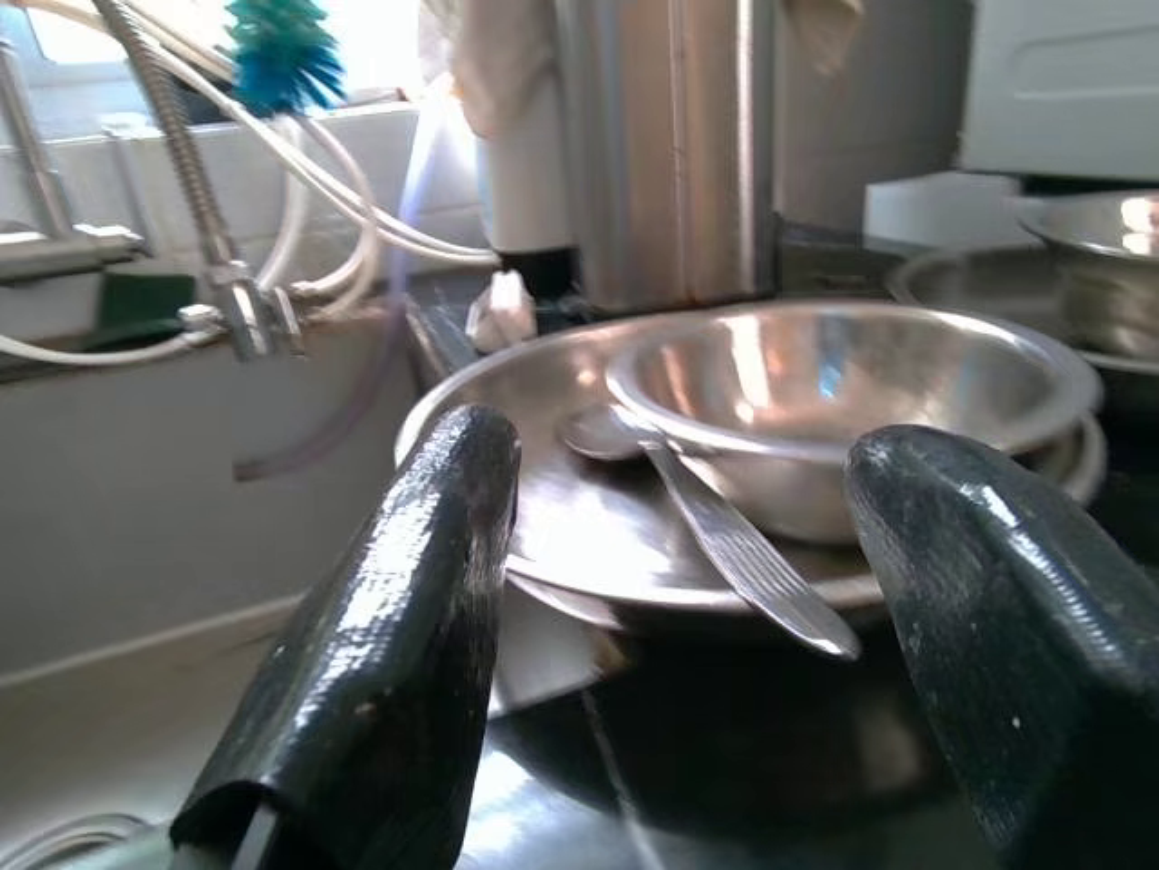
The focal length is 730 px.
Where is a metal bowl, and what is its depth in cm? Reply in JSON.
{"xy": [763, 394], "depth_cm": 24.4}
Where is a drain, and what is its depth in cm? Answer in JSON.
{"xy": [86, 834], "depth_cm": 42.9}
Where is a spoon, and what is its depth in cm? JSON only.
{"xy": [602, 434], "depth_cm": 25.1}
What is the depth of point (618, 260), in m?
0.388
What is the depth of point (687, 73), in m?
0.350
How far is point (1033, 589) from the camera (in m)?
0.062
